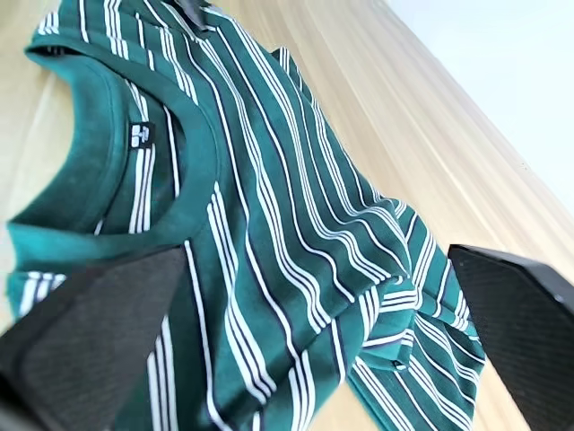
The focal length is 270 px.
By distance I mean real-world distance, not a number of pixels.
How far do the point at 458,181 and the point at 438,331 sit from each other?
275 millimetres

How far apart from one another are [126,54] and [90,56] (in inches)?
0.90

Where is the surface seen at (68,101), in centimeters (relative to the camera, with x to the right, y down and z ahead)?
(-13.9, -7.9, 16.6)

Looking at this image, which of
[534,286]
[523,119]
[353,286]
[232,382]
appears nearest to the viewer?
[534,286]

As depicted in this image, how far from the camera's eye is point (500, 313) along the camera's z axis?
0.214 ft

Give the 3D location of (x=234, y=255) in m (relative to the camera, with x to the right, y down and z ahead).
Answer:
(-0.030, 0.012, 0.133)

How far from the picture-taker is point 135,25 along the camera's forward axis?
21.4 centimetres

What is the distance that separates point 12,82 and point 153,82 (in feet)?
0.261

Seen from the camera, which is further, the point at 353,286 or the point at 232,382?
the point at 353,286

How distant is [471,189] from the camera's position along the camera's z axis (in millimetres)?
402

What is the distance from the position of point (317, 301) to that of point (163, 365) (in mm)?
76

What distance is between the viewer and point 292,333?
5.27 inches

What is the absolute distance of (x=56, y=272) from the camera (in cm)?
10.9

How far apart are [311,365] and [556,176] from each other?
728 mm

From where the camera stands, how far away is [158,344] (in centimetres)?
11.8

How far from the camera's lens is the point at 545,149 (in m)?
0.587

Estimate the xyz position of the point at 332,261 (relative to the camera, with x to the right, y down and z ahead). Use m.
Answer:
(0.022, 0.018, 0.158)

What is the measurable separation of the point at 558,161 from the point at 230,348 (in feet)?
2.507

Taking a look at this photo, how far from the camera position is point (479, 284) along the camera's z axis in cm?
7.5

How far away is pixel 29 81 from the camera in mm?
160

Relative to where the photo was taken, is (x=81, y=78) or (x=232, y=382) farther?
(x=81, y=78)

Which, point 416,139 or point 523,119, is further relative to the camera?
point 523,119

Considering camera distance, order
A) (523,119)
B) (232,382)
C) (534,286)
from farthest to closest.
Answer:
(523,119), (232,382), (534,286)
